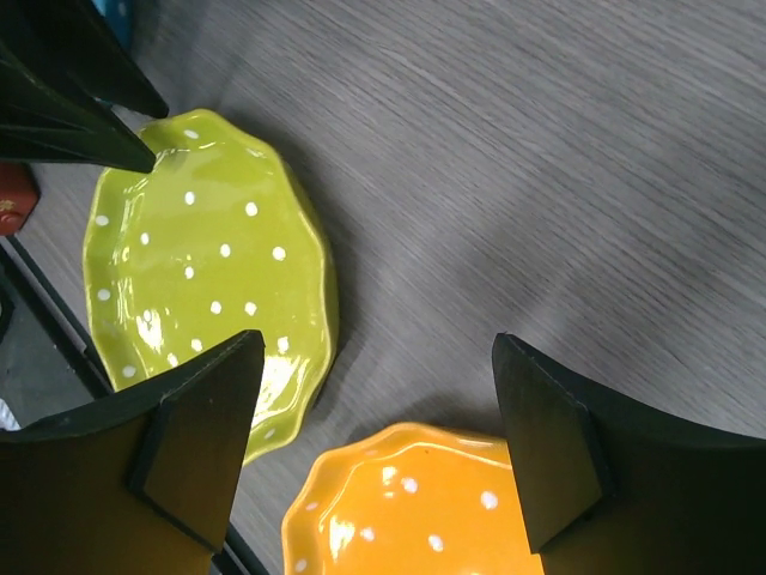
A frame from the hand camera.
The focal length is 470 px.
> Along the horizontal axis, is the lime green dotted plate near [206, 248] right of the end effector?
no
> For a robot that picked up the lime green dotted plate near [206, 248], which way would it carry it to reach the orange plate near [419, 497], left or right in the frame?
right
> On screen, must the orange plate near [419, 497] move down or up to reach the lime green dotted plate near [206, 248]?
up
